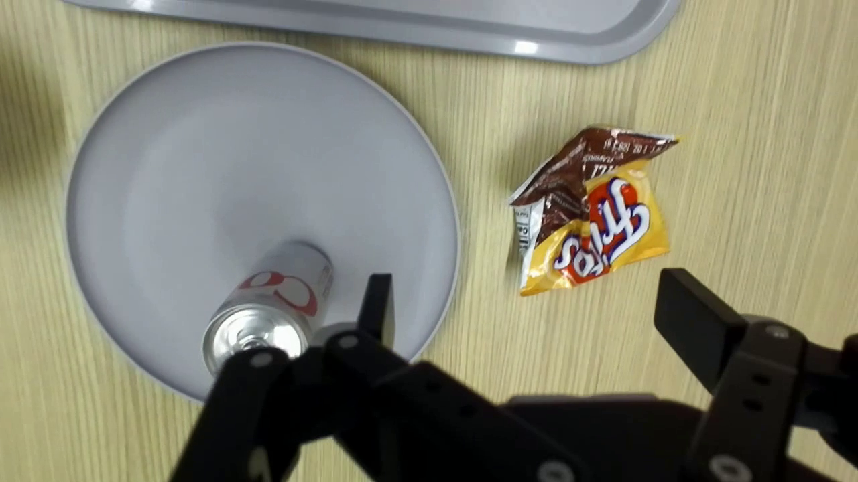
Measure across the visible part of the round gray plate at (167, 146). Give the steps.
Physical span ~ 26.0 cm
Edges: (68, 250), (447, 177)
Span in pixels = sqrt((447 - 68)**2 + (250 - 177)**2) = 386 px
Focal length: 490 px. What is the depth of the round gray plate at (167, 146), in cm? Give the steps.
Depth = focal length * physical span / span in pixels = 490 * 26.0 / 386 = 33.0 cm
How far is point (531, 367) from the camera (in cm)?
38.9
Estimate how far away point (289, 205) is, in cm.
34.0
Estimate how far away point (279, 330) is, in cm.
25.2
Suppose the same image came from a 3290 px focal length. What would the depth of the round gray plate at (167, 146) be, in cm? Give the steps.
Depth = focal length * physical span / span in pixels = 3290 * 26.0 / 386 = 221.6 cm
